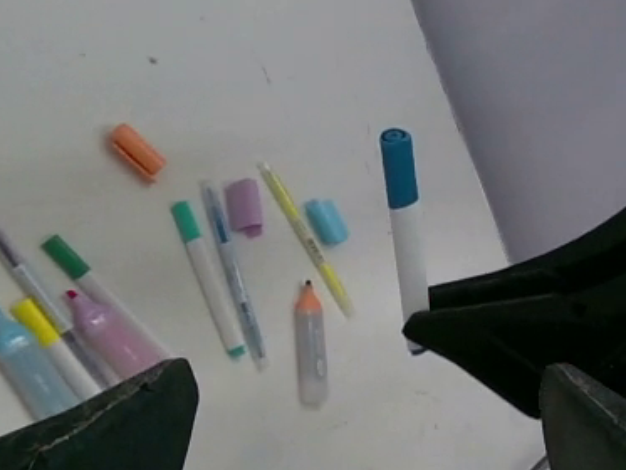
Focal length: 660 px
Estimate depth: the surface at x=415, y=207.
roughly 10.6 in
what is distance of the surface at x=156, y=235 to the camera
roughly 19.5 in
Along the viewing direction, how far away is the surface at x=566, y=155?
roughly 30.6 in
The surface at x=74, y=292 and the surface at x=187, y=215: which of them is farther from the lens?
the surface at x=187, y=215
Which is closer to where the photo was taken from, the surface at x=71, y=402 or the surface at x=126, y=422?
the surface at x=126, y=422
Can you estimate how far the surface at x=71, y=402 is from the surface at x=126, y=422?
roughly 12.7 in
